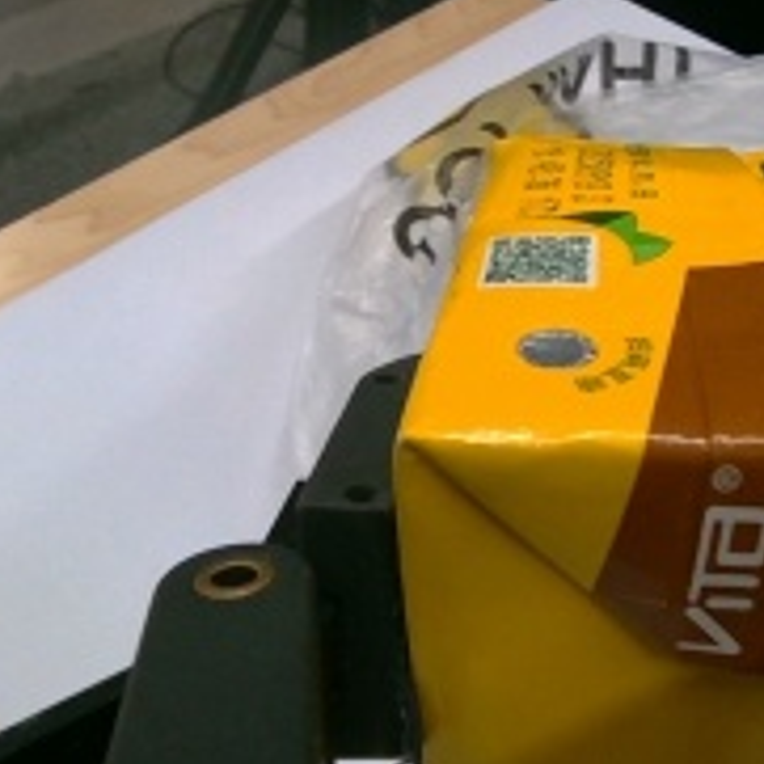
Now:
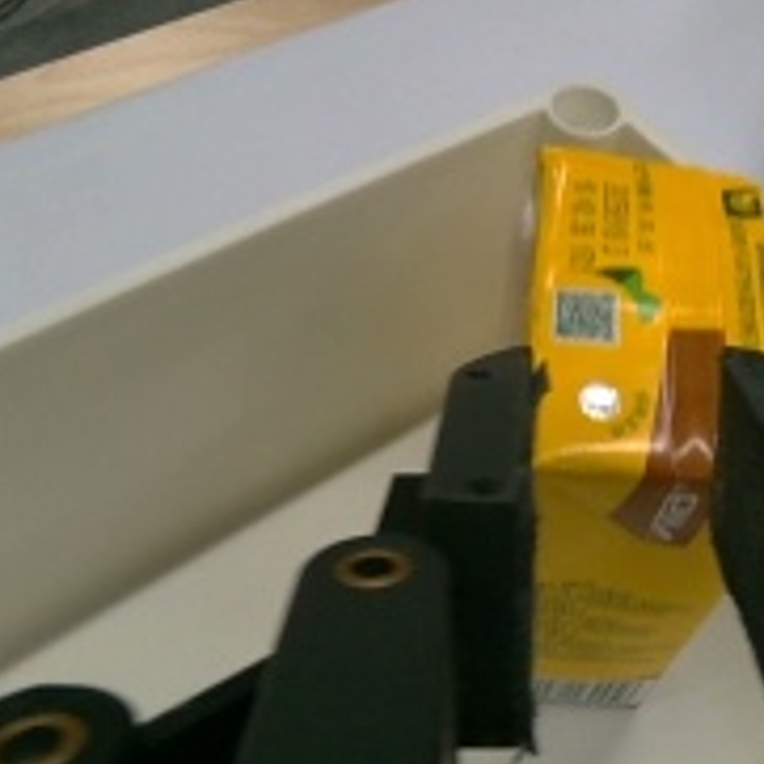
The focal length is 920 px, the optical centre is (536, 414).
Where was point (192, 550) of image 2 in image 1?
out of view
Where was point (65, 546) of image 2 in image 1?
out of view
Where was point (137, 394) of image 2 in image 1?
out of view
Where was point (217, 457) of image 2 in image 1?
out of view
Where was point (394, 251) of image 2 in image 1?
out of view
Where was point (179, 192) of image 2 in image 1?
out of view
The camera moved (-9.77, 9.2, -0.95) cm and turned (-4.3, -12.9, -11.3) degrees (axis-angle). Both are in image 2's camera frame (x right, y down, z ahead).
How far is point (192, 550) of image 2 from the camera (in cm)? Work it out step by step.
Match in image 1: out of view, so can't triangulate
Estimated depth ~ 22.5 cm
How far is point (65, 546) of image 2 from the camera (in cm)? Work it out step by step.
Match in image 1: out of view, so can't triangulate
Estimated depth ~ 19.7 cm
